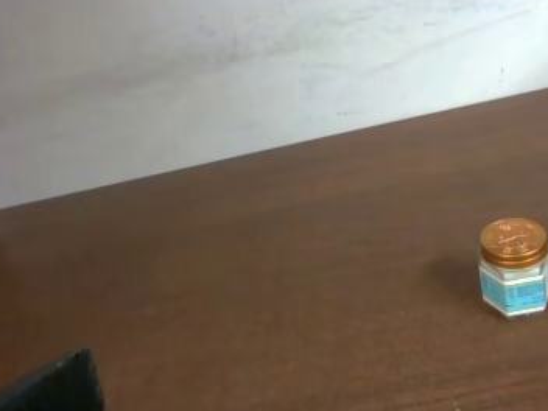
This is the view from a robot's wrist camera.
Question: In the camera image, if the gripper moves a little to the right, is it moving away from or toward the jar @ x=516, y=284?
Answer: Toward

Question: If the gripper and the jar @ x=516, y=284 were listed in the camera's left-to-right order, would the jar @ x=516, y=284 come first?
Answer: No

